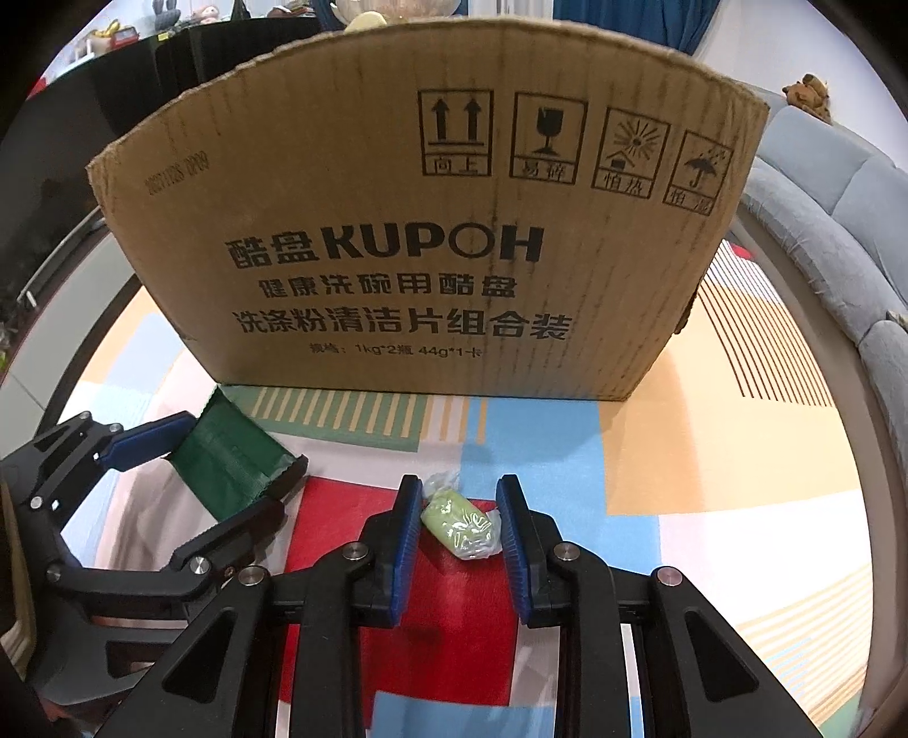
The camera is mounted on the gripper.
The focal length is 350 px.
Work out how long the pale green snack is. Taking its longest dimension, the pale green snack measures about 1.0 inches.
